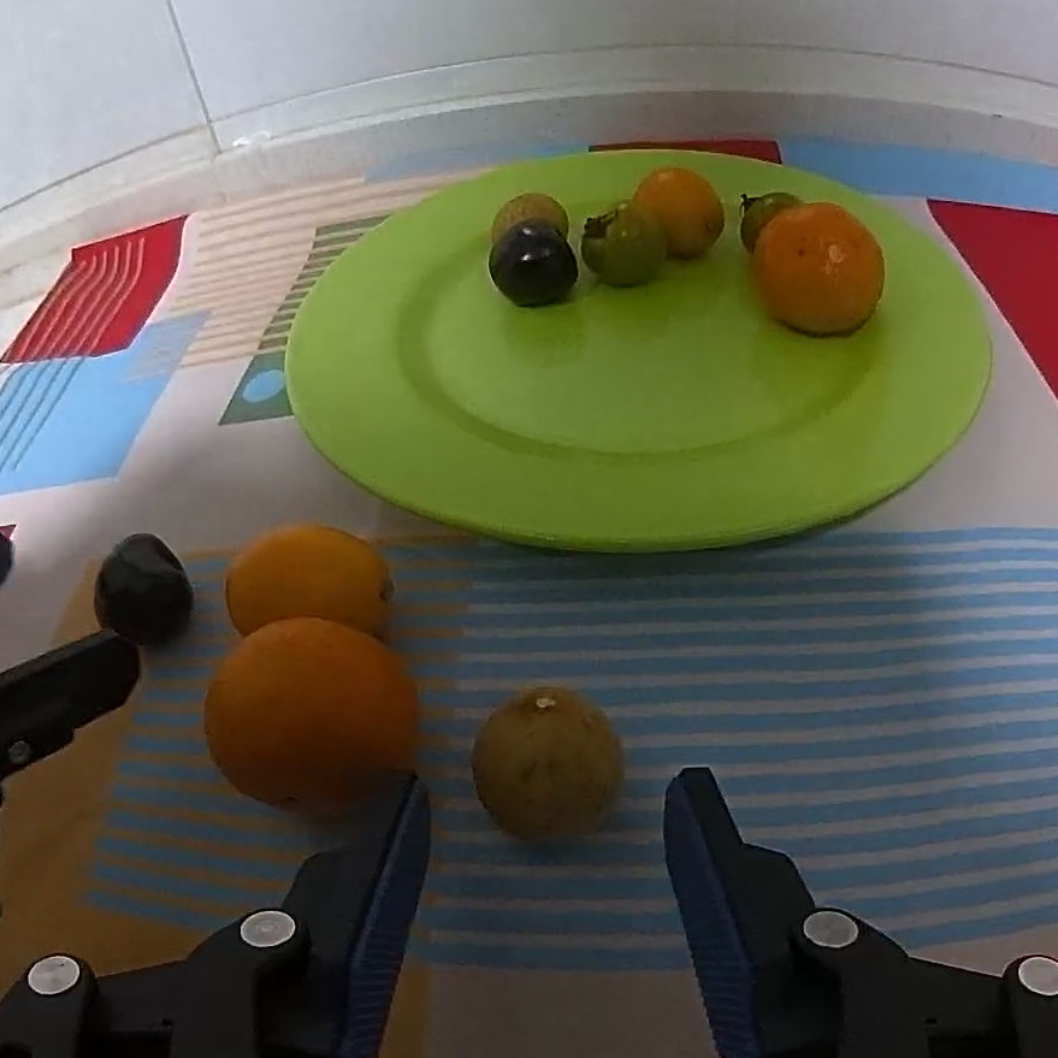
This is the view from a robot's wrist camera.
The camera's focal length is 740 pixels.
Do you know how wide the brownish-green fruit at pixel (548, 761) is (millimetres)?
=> 27
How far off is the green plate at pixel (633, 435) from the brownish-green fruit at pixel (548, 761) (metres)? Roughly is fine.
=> 0.10
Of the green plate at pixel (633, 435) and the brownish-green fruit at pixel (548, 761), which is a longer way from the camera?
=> green plate
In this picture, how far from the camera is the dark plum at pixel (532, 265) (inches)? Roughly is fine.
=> 9
